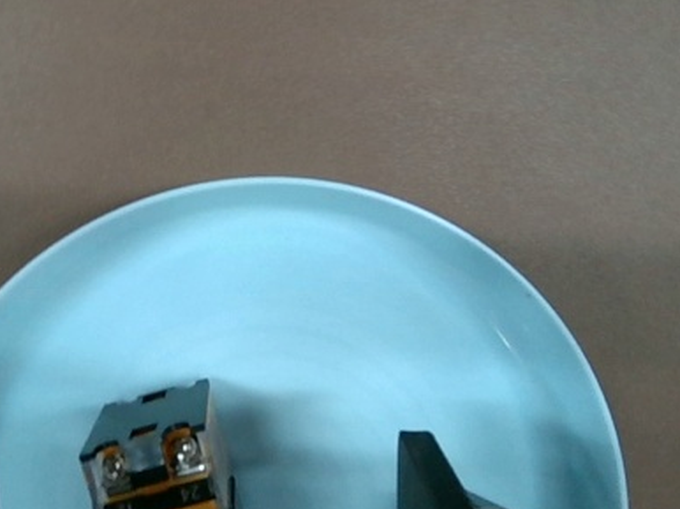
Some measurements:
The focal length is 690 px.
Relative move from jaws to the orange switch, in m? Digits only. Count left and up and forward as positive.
(+0.007, -0.004, -0.012)
